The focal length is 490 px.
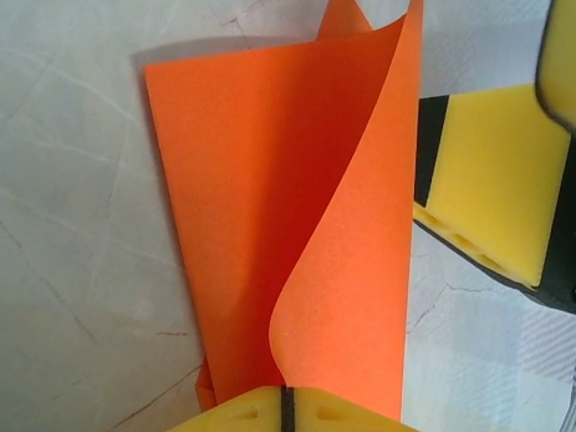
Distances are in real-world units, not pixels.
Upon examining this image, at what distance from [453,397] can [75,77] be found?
0.199m

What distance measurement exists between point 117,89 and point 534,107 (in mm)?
105

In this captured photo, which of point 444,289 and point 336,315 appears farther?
point 444,289

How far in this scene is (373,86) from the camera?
0.312ft

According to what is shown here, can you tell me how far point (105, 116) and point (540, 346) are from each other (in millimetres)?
373

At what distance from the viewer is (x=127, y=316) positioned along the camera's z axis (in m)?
0.076

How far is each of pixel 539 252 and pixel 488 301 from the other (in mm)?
112

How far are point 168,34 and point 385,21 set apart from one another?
0.071m

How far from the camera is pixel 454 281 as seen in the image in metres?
0.193

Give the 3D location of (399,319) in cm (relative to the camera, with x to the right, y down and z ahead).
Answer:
(2.5, 2.3, 10.7)

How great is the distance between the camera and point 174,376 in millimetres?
85

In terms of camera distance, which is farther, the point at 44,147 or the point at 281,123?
the point at 281,123

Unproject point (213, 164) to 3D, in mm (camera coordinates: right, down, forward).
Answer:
(-12, -8, 80)

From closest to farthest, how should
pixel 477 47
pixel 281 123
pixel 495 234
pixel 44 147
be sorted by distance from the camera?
pixel 44 147
pixel 281 123
pixel 495 234
pixel 477 47

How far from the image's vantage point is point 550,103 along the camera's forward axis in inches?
1.98

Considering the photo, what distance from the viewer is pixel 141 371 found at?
0.079m

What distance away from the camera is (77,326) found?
0.070 metres

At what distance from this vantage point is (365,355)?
0.103 m

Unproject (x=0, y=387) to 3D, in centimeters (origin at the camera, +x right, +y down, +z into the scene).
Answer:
(-3.7, 2.2, 6.2)

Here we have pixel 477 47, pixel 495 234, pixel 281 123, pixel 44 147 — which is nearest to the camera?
pixel 44 147

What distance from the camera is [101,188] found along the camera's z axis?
71mm

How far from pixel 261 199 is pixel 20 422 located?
0.048 metres
